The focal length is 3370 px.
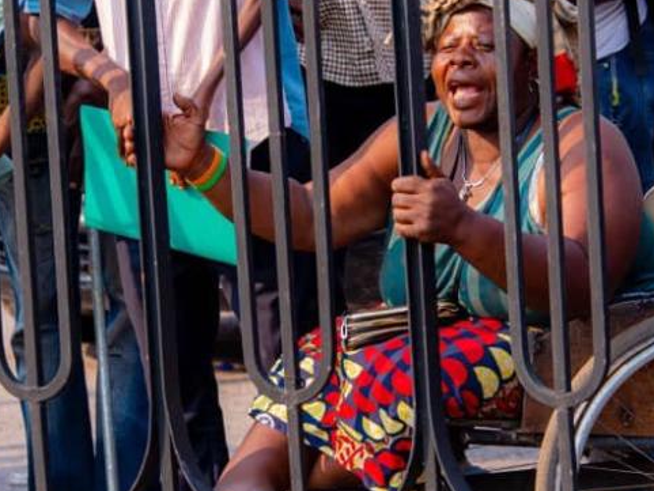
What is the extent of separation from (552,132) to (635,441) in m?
1.42

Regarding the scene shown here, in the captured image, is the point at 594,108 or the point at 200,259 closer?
the point at 594,108

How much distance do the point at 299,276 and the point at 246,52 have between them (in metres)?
0.52

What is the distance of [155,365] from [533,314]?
1028 millimetres

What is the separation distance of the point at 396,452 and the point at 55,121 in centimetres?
99

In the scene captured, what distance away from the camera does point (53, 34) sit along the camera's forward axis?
5503mm

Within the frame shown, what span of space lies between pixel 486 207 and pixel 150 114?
114 cm

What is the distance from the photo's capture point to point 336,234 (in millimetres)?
6704

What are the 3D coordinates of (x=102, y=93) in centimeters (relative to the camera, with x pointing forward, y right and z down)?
(768, -51, -35)

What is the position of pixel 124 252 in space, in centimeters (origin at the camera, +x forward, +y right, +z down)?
(770, -46, 2)

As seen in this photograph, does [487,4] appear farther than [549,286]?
Yes

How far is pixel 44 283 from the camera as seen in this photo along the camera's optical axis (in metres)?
8.11

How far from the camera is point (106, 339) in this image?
7.44m

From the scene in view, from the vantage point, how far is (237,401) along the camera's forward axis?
11.7 metres

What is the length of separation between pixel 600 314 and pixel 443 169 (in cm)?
164

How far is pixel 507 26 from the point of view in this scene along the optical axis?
16.8 feet

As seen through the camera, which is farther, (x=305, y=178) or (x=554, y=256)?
(x=305, y=178)

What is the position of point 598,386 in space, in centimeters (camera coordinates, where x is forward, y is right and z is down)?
(500, 40, 21)

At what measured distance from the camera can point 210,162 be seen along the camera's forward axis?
5944 mm

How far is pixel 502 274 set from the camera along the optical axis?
5789mm

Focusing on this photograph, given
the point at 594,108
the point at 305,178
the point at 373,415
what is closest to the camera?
the point at 594,108

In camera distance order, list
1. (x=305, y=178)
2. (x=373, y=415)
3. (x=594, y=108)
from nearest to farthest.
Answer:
(x=594, y=108), (x=373, y=415), (x=305, y=178)

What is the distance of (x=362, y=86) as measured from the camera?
8025 millimetres
